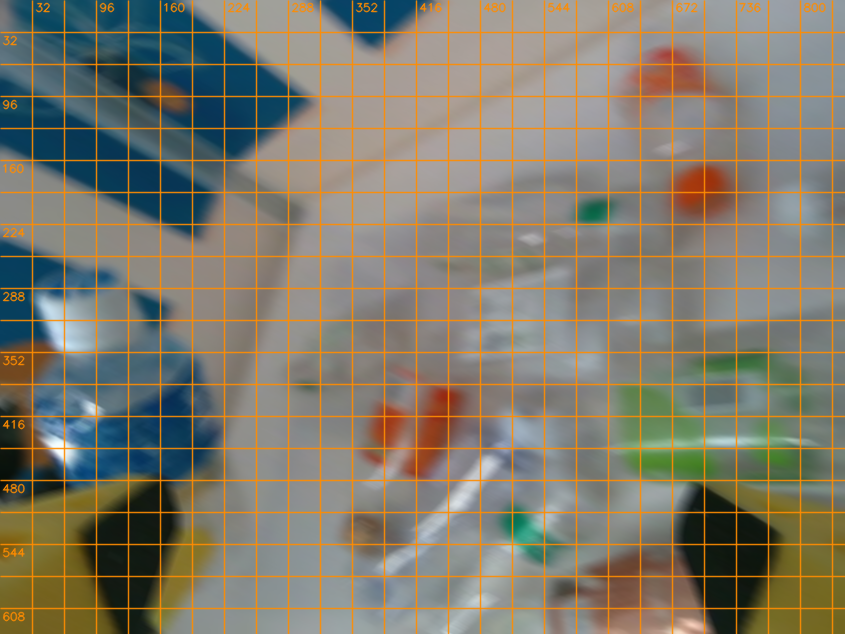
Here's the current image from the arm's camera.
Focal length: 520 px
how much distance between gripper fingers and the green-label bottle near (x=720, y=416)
The green-label bottle near (x=720, y=416) sits 7.6 inches from the gripper's fingertips.
